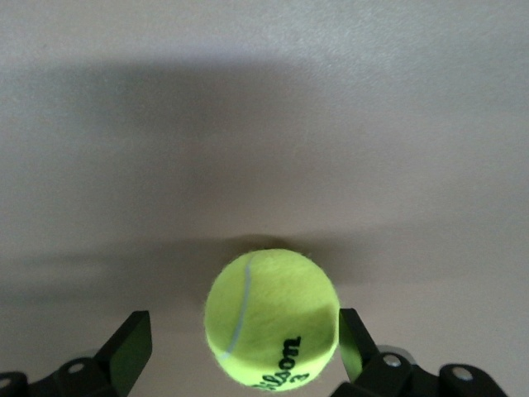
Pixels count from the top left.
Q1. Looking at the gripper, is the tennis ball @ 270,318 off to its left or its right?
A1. right

